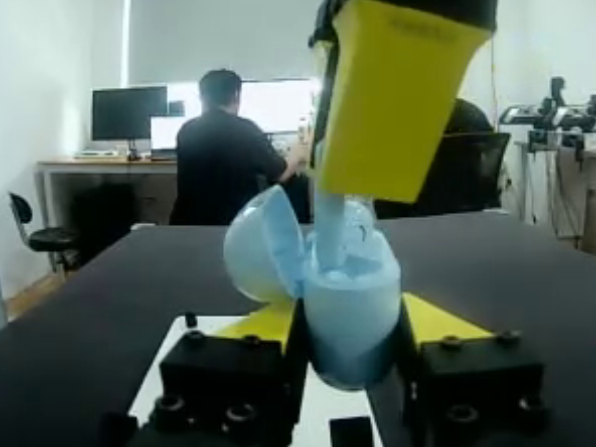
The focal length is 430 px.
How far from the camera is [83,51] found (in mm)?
2483

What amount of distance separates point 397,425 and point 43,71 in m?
2.642

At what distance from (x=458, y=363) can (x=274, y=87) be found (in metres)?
2.435

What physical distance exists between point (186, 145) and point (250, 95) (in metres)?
0.771

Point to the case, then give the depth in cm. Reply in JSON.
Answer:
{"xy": [349, 288], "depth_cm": 10.2}

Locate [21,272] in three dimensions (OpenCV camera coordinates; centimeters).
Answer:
(-160.2, 36.6, 207.8)

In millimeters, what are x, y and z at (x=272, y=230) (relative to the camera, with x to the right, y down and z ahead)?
(-7, 2, 113)

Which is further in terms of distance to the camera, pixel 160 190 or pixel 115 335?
pixel 160 190

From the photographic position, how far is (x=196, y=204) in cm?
176.5

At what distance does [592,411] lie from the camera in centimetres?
20.5

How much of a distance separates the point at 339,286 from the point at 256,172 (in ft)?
5.585

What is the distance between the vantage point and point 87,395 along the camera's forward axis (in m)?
0.269

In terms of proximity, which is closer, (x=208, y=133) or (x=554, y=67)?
(x=208, y=133)

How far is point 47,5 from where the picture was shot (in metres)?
1.999

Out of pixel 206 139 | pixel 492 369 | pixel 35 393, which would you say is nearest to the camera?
pixel 492 369

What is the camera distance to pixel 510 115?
6.936 ft

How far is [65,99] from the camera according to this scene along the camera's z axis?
2383 mm

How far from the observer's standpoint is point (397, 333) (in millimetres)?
112
